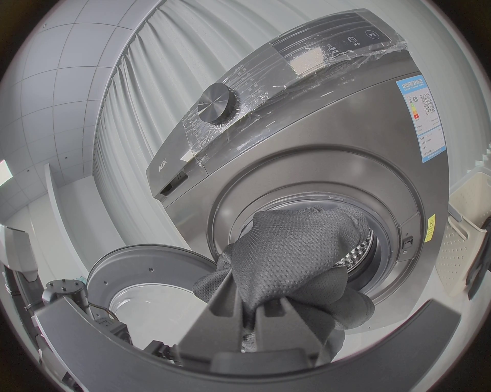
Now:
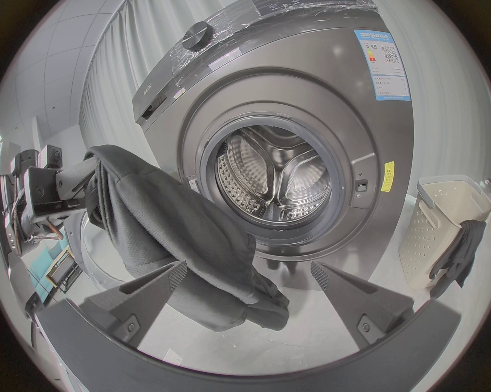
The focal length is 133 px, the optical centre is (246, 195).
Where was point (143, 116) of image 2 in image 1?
[162, 193]
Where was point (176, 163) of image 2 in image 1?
[207, 244]
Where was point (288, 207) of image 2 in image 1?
hidden
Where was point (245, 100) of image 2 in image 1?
[286, 183]
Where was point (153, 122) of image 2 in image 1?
[175, 200]
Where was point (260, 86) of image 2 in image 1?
[303, 167]
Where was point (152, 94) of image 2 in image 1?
[169, 173]
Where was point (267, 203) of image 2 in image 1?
hidden
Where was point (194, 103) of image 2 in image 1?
[224, 188]
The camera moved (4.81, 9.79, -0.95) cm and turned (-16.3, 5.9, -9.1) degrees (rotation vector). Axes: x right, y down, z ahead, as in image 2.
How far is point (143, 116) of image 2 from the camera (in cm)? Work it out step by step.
In image 1: (162, 193)
Lens distortion: too large to triangulate
Estimated depth ≈ 27.8 cm
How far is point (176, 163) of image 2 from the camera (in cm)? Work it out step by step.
In image 1: (207, 244)
Lens distortion: too large to triangulate
Estimated depth ≈ 33.5 cm
